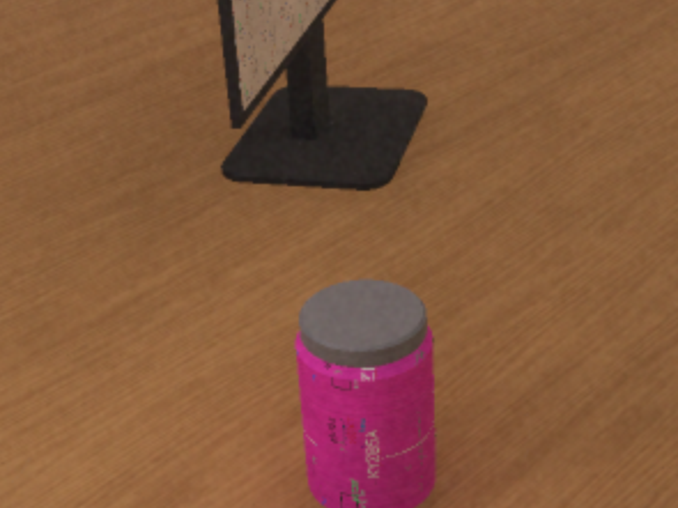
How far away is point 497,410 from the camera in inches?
33.33

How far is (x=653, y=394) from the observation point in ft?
2.80

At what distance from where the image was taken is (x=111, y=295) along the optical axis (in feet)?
3.29

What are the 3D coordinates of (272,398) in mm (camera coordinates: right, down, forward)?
(-48, 103, 871)

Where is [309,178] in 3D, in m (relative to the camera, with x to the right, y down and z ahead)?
(-0.028, -0.071, 1.145)

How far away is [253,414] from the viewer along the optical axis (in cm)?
85.6

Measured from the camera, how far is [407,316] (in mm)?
716

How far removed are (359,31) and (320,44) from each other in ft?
1.01

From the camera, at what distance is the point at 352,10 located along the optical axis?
156.8 cm

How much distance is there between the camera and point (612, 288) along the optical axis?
38.23 inches

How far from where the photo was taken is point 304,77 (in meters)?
1.18
